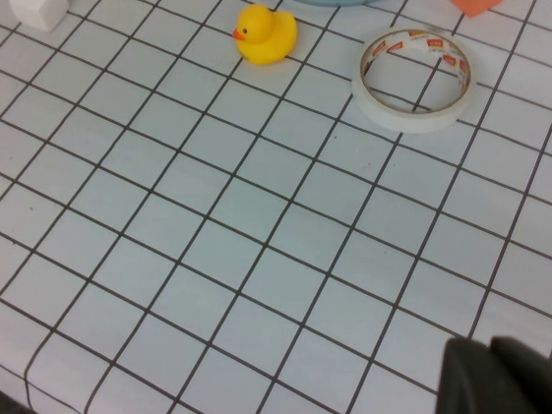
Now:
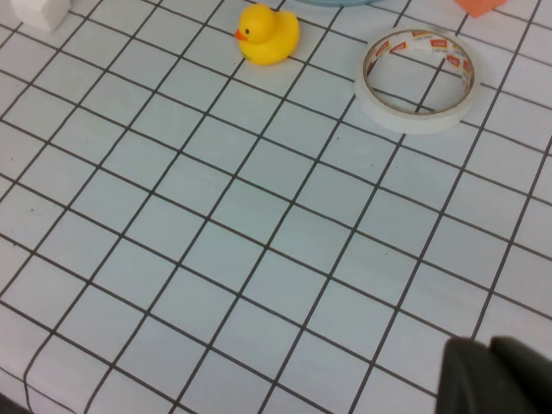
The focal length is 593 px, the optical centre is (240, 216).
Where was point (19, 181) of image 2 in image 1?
[18, 180]
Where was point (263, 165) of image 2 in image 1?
[261, 164]
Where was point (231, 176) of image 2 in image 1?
[230, 175]
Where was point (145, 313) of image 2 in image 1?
[145, 311]
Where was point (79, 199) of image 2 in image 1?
[78, 197]
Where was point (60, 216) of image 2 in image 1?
[59, 215]
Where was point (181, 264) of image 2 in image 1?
[180, 262]
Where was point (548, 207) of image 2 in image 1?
[545, 205]
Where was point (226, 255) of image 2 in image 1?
[225, 253]
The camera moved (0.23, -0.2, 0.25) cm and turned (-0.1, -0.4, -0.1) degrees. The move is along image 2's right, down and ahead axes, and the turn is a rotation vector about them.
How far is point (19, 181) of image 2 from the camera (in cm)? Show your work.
Match in image 1: (18, 180)
Lens distortion: small
With the camera's turn undone = (18, 180) rotated by (0.1, 0.4, 0.1) degrees = (23, 179)
Disparity in x = 23 - 19 = 4 px, too small to triangulate
Depth ≈ 45.5 cm
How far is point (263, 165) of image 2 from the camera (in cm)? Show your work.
Match in image 1: (261, 164)
Lens distortion: small
With the camera's turn undone = (261, 164) rotated by (0.1, 0.4, 0.1) degrees = (265, 163)
Disparity in x = 265 - 263 = 2 px, too small to triangulate
Depth ≈ 44.9 cm
